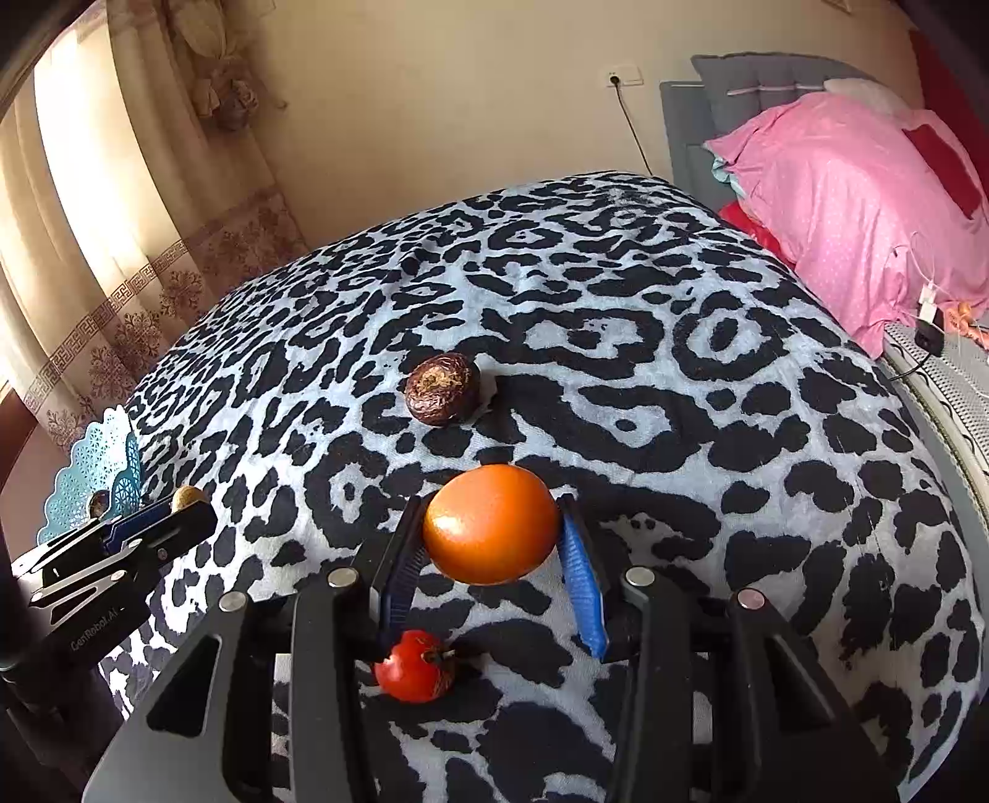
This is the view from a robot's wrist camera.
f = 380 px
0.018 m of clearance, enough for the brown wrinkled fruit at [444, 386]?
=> No.
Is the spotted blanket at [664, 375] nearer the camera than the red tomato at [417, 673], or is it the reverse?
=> The red tomato.
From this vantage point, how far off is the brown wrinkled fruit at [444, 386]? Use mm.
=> 185 mm.
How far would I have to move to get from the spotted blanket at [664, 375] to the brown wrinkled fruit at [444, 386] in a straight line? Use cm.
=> 11.1 cm.
